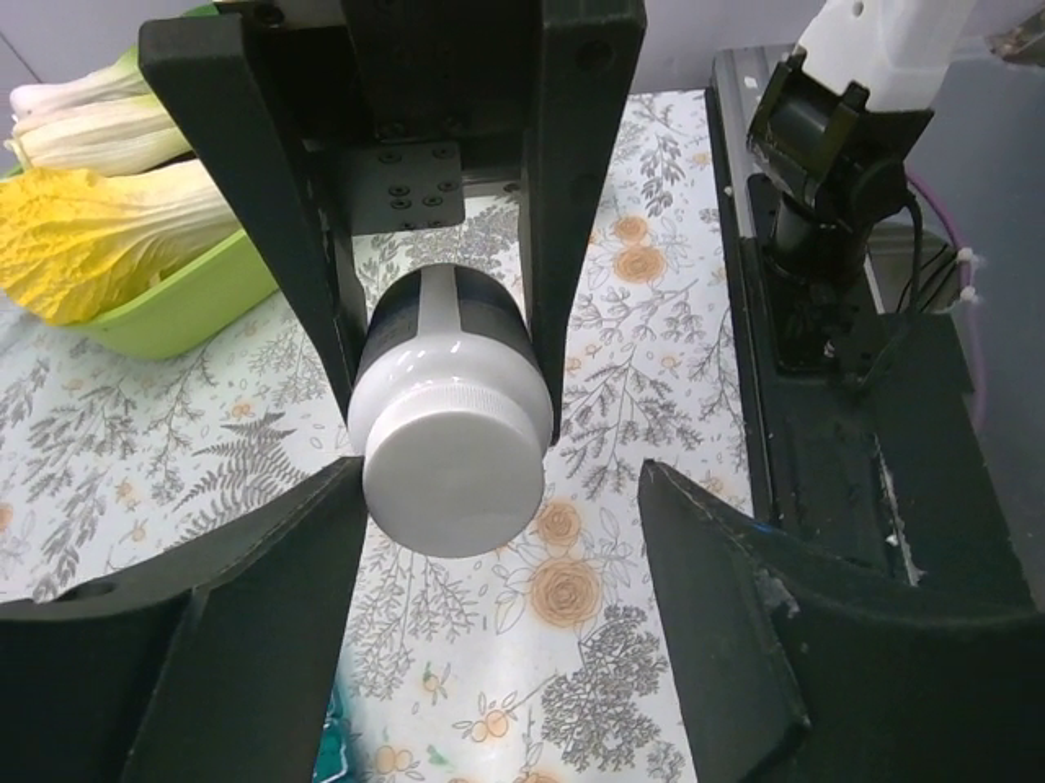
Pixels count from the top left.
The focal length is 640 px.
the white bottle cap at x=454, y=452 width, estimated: 37 millimetres
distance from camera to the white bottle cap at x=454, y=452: 133 millimetres
